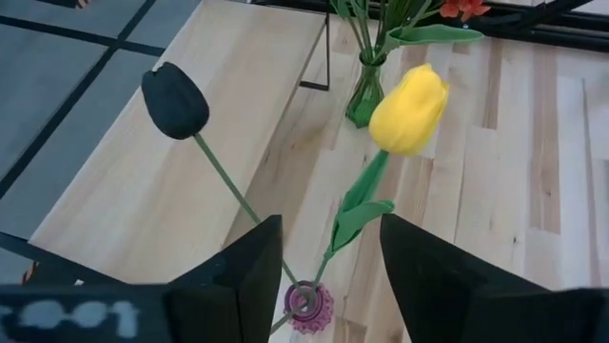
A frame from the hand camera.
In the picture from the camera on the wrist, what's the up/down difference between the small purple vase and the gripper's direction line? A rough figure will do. 0.23 m down.
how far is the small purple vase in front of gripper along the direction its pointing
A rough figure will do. 0.18 m.
